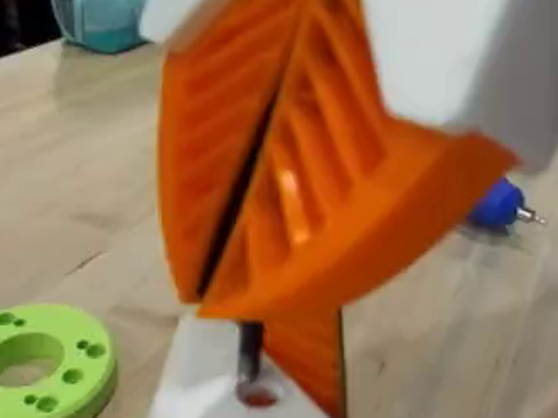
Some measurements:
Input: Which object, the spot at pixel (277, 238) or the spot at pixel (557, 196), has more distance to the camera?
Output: Between the spot at pixel (277, 238) and the spot at pixel (557, 196), the more distant from the lens is the spot at pixel (557, 196).
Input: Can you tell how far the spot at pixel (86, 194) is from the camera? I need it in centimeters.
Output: The range from the camera to the spot at pixel (86, 194) is 50.1 cm.
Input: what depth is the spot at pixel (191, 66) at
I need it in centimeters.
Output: The z-distance from the camera to the spot at pixel (191, 66) is 10.2 cm.
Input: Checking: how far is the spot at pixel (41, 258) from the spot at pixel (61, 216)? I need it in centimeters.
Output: The direct distance between the spot at pixel (41, 258) and the spot at pixel (61, 216) works out to 5.1 cm.
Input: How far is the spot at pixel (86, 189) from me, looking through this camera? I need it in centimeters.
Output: From the viewpoint of this photo, the spot at pixel (86, 189) is 50.8 cm away.
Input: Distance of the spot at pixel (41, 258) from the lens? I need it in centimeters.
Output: From the lens, the spot at pixel (41, 258) is about 43.1 cm away.
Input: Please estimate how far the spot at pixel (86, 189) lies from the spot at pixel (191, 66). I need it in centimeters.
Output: The segment joining the spot at pixel (86, 189) and the spot at pixel (191, 66) has a length of 42.9 cm.
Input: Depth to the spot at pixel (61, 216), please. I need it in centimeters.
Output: The estimated depth of the spot at pixel (61, 216) from the camera is 47.4 cm.
